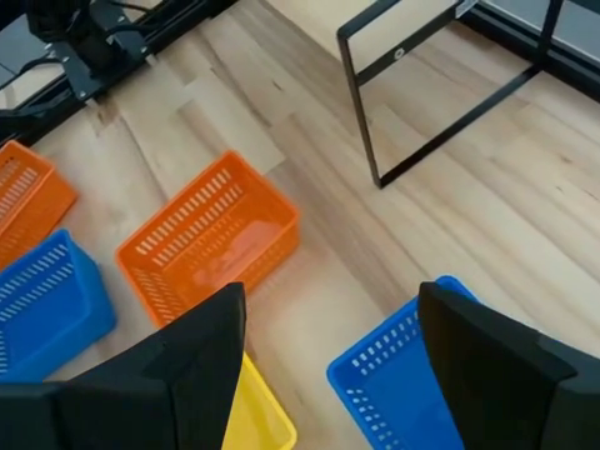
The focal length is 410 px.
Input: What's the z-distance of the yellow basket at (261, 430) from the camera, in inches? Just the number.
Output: 13.0
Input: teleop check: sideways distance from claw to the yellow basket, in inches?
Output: 1.6 left
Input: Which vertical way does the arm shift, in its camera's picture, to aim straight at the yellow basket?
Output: down
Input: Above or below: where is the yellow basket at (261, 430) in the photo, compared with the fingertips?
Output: below
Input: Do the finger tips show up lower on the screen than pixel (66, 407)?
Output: no
